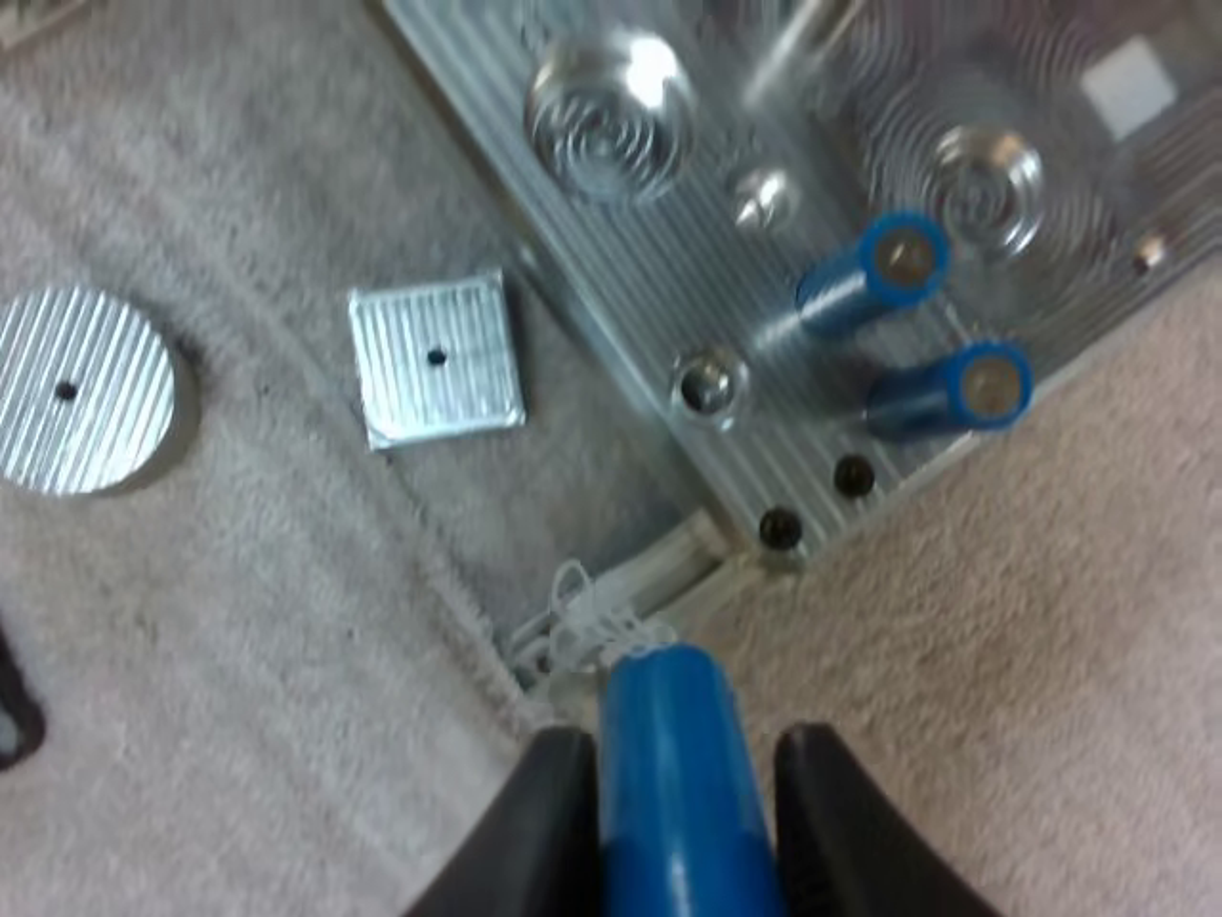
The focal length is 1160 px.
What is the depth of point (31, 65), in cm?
30.9
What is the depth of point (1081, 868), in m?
0.34
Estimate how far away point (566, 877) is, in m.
0.09
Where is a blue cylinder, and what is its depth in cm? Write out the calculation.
Position in the image: (978, 390)
Edges: (945, 360), (953, 432)
Size in pixels = sqrt((953 - 945)**2 + (432 - 360)**2) = 72 px
True size ~ 1.5 cm
Distance from the camera = focal length * true size / size in pixels = 1160 * 1.5 / 72 = 24.2 cm
